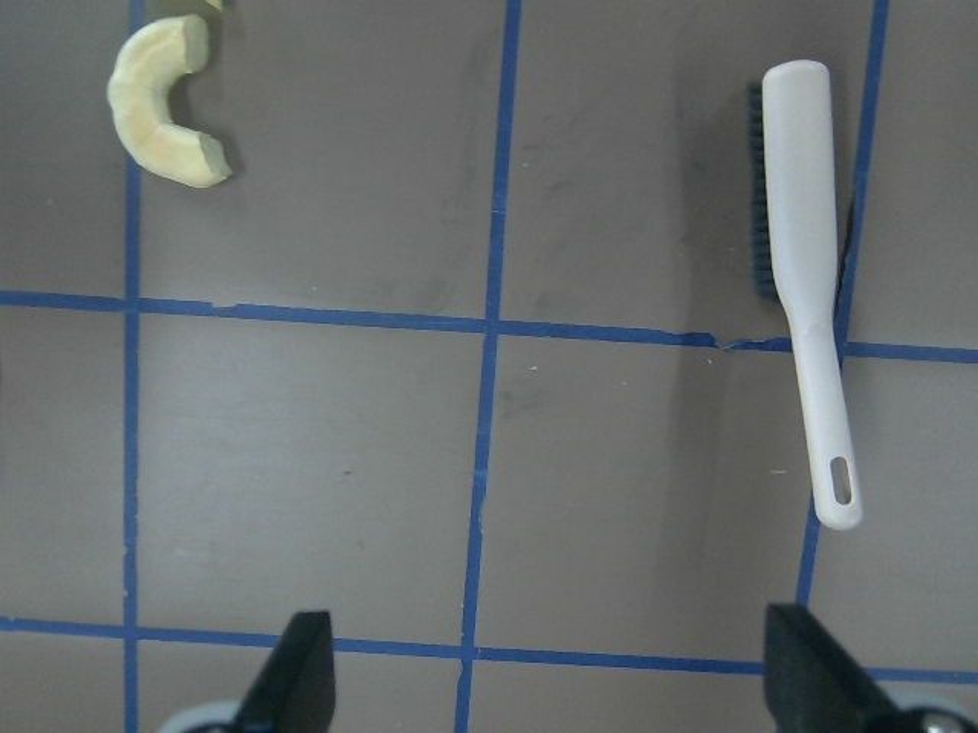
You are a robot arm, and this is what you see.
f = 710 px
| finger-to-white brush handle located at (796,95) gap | 0.37 meters |
